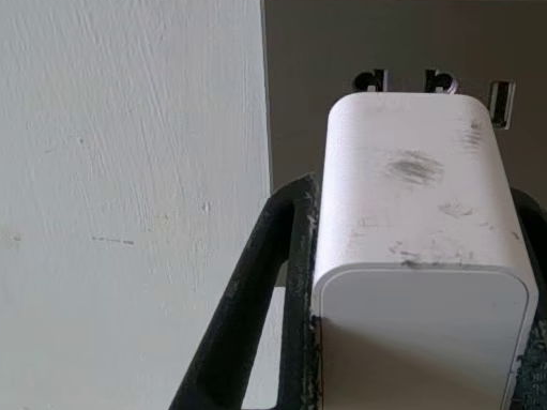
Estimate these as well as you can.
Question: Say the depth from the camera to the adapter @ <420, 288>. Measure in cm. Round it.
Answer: 9 cm

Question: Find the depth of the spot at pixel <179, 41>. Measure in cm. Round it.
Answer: 18 cm

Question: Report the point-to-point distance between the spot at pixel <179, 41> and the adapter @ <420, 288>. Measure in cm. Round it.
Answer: 11 cm

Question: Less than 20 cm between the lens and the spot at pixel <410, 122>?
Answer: yes

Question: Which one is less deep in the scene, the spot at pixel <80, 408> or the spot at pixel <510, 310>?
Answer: the spot at pixel <510, 310>

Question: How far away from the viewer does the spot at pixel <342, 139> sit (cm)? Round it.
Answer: 11 cm

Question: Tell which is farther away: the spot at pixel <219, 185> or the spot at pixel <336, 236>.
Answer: the spot at pixel <219, 185>

